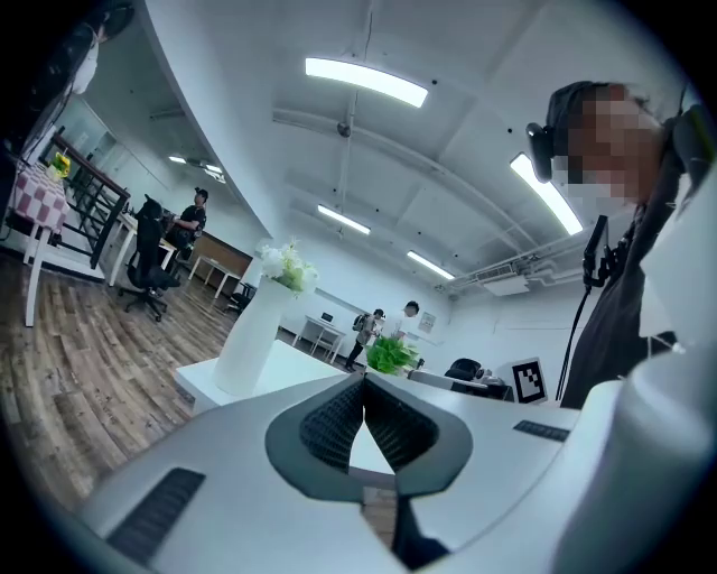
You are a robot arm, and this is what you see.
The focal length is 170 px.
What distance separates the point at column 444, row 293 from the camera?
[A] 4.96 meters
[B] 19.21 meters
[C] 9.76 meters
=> A
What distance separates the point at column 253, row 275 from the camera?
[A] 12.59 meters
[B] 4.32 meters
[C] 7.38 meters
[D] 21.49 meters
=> B
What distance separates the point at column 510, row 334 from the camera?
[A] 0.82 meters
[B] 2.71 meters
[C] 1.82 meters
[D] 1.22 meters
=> B
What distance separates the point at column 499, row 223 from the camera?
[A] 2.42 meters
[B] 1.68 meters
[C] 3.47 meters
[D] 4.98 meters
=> A
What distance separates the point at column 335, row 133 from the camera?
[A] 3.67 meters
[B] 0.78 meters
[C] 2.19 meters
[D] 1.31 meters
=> C
